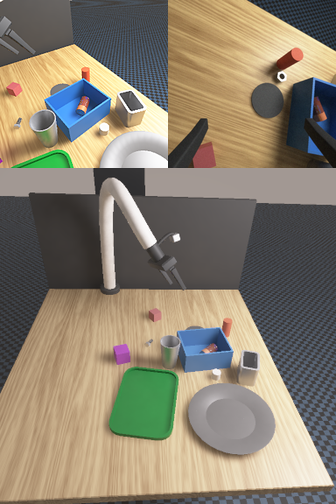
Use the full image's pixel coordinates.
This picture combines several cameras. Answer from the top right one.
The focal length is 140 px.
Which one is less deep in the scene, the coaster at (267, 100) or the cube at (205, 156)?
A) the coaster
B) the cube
B
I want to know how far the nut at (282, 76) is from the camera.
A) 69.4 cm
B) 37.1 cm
B
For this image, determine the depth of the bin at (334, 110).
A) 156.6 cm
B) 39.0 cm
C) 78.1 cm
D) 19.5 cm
B
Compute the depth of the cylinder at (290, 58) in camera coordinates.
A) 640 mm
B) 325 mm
B
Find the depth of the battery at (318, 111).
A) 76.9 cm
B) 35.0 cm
B
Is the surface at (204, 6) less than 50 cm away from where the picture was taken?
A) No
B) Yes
B
